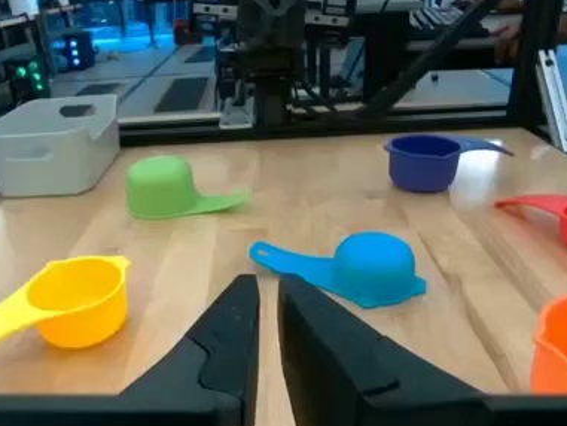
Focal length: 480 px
- more remote of the point at column 261, row 2 and the point at column 136, row 149: point at column 136, row 149
- range to the point at column 482, row 57 (centimeters): 104.5
- more distant of the point at column 366, row 54 / the point at column 253, row 9: point at column 366, row 54
- nearer the camera, the point at column 268, row 265 or the point at column 387, row 207: point at column 268, row 265
- distance between the point at column 482, row 57 and the point at column 253, row 9 (centimeters): 70.3
